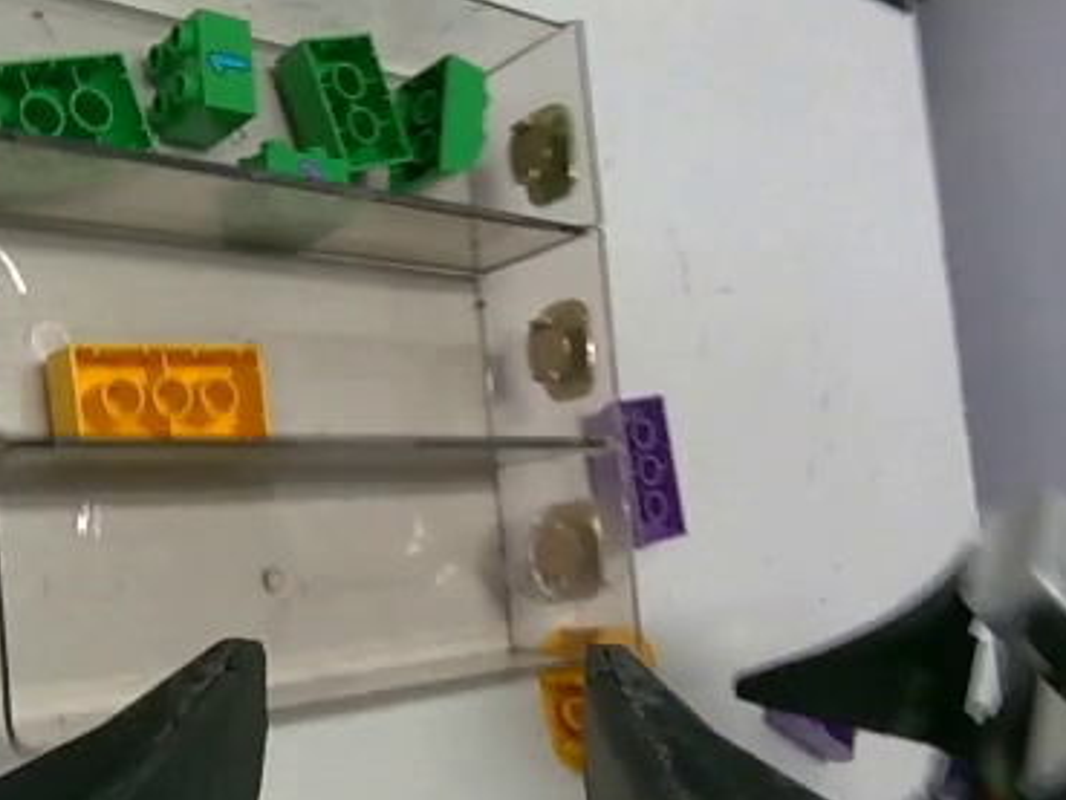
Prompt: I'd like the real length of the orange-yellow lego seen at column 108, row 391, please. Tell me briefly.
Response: Probably 6.8 cm.

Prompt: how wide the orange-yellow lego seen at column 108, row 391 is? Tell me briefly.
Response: Close to 2.9 cm.

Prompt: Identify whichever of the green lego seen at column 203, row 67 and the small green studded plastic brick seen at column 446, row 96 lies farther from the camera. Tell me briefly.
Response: That would be the small green studded plastic brick.

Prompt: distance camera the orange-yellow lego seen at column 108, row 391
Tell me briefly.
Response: 34.1 cm, roughly.

